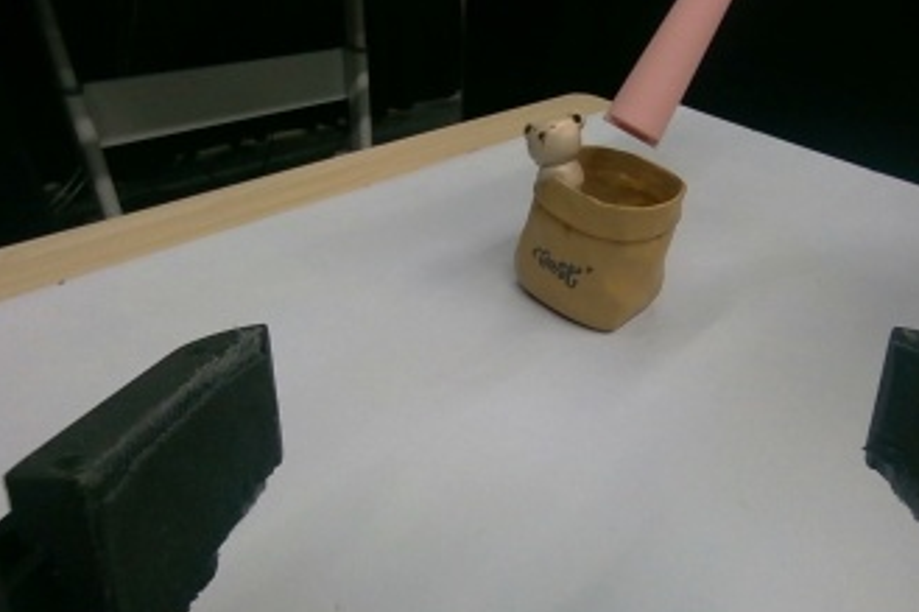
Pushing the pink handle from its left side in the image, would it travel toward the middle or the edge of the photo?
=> the edge
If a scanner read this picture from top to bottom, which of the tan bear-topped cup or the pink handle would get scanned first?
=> the pink handle
